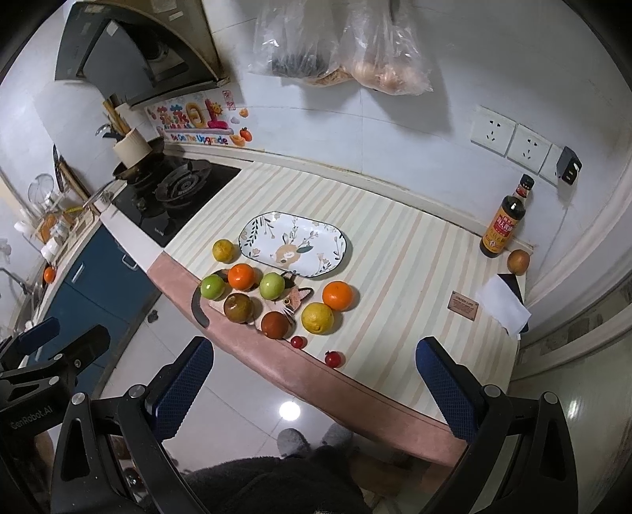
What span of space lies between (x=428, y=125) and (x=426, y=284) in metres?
0.36

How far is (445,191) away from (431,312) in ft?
1.03

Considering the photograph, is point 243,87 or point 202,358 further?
point 243,87

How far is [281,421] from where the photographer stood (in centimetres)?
105.8

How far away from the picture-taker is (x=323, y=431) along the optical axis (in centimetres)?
101.2

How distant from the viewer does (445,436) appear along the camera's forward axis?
0.34 meters

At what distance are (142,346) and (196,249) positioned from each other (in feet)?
4.09

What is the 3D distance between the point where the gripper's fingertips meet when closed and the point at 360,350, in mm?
366

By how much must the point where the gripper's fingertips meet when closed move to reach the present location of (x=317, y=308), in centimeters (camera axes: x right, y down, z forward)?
(0.5, 3.8, 33.2)

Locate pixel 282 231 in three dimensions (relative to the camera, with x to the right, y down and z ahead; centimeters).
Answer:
(-8.3, -9.9, 63.6)

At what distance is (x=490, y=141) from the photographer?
364mm

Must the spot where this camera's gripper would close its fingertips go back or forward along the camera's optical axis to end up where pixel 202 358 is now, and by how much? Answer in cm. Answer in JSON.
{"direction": "back", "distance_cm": 2.7}

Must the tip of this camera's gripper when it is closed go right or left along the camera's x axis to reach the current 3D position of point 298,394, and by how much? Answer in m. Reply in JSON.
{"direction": "left", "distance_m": 0.031}

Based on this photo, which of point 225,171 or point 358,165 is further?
point 225,171

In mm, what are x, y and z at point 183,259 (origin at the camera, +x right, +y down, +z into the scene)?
(-380, -28, 643)

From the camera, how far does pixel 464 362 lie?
1.344 feet

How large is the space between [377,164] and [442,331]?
455mm

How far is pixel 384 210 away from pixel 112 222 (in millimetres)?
1142

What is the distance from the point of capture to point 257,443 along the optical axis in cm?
99.9

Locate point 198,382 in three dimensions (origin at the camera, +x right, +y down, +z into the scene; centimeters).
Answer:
(-5.4, 5.3, 9.6)

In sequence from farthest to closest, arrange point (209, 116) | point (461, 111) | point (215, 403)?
point (215, 403), point (209, 116), point (461, 111)

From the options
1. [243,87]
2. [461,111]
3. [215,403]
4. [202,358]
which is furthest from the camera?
[215,403]

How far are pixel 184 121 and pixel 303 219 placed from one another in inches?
32.47

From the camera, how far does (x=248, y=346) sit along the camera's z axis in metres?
0.49

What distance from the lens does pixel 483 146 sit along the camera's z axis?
0.39 metres

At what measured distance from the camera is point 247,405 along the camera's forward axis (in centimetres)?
111.2
